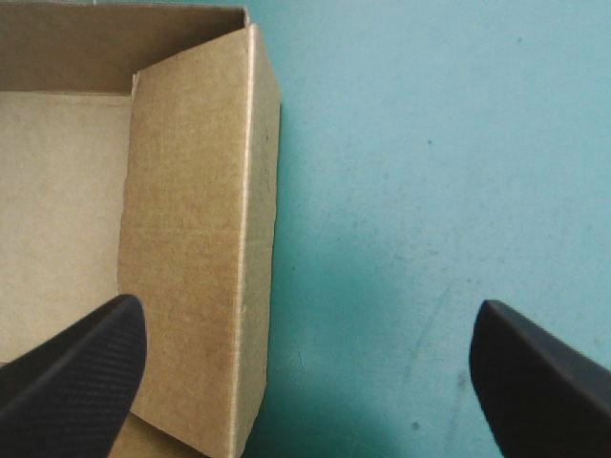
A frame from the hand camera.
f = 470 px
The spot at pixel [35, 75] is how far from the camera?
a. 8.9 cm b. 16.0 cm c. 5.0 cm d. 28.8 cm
d.
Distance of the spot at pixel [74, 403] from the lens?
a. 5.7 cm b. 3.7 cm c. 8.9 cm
c.
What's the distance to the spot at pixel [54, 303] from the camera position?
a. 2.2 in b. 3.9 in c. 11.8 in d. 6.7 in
c.
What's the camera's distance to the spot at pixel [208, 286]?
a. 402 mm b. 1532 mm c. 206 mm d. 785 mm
c.
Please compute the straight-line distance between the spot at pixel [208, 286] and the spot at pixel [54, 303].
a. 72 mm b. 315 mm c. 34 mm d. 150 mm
d.
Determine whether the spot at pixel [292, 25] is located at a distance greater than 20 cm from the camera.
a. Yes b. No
a.
